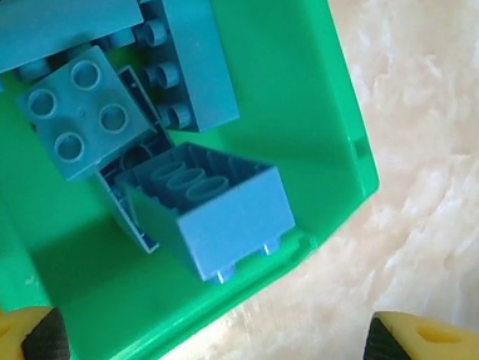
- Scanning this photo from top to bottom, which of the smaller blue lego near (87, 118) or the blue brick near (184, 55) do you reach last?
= the smaller blue lego
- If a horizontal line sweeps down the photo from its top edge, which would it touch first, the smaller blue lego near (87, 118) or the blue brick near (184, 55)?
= the blue brick
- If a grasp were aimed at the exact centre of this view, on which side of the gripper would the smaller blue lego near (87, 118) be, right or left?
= left
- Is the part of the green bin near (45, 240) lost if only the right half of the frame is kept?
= yes
